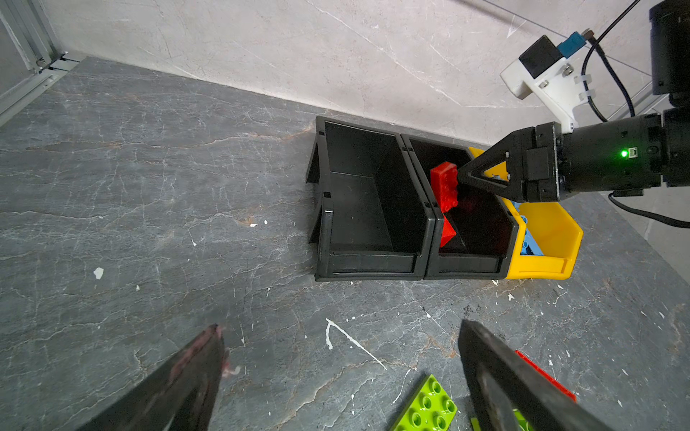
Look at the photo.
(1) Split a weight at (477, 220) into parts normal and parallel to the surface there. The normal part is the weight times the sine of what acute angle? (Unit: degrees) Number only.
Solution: 1
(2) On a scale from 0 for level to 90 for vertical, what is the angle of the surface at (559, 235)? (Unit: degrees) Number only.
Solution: 89
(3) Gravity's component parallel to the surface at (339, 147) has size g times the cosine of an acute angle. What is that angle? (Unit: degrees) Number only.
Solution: 2
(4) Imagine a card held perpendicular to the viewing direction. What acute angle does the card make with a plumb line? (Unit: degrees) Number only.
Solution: 48
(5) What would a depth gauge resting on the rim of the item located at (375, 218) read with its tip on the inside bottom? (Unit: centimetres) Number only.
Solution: 7.6
